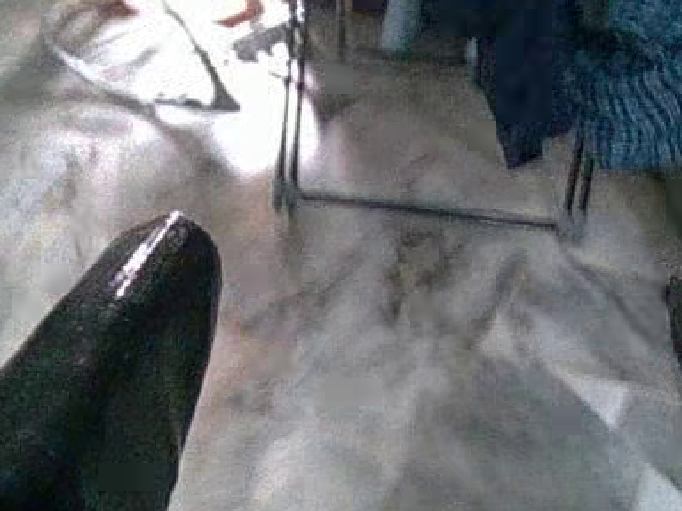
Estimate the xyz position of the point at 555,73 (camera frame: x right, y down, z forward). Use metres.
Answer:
(0.236, -0.200, 0.784)

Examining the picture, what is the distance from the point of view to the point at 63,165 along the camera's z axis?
1.49 m

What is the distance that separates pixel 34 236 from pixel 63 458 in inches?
53.12

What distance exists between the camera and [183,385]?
0.09 metres

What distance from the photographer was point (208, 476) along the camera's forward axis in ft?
3.10

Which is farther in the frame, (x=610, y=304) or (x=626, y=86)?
(x=610, y=304)

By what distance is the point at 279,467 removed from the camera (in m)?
0.96

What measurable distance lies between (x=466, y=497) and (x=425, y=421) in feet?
0.42

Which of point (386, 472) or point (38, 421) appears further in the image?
point (386, 472)

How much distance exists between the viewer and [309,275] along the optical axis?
125.9 cm

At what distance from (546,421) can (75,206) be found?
0.93 meters

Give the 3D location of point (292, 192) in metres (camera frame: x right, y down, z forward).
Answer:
(-0.089, -0.117, 1.361)

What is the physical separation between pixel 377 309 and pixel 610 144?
49.8 cm

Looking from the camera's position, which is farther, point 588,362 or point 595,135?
point 588,362

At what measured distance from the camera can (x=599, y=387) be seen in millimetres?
1092

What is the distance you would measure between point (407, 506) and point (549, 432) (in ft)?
0.81

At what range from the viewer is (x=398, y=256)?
1.31 m

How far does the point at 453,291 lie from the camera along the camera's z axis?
1.24 meters

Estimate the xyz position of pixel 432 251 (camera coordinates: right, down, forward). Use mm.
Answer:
(171, -7, 1328)

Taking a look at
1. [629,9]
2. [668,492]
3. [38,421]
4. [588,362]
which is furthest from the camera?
[588,362]

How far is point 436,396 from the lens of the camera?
3.480 feet

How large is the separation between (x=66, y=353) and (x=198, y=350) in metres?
0.03

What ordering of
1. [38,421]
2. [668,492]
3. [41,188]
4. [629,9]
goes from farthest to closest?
[41,188]
[668,492]
[629,9]
[38,421]
